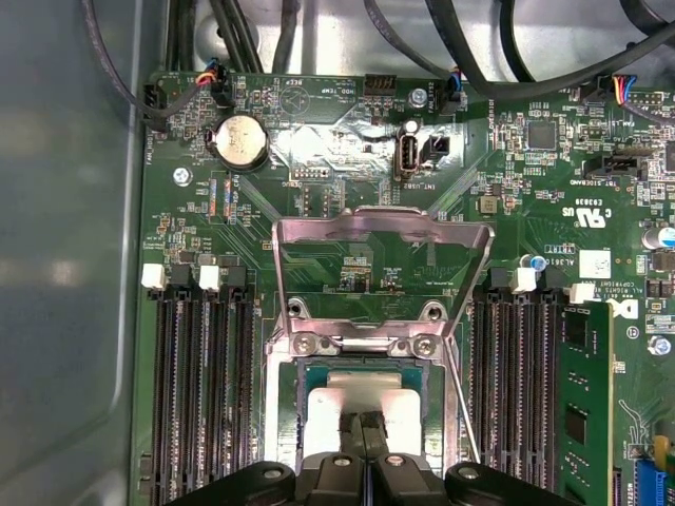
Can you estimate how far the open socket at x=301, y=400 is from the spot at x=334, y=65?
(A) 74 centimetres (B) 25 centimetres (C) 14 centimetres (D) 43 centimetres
(C) 14 centimetres

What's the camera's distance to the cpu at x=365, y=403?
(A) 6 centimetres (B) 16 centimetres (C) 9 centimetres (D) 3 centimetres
(B) 16 centimetres

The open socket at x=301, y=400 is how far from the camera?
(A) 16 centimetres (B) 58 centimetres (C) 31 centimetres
(A) 16 centimetres

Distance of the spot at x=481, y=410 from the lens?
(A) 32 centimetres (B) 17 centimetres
(B) 17 centimetres

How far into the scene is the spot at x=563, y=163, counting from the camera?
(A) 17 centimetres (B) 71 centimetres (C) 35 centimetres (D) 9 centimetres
(A) 17 centimetres

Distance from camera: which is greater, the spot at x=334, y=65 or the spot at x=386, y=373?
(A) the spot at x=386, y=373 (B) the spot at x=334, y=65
(B) the spot at x=334, y=65

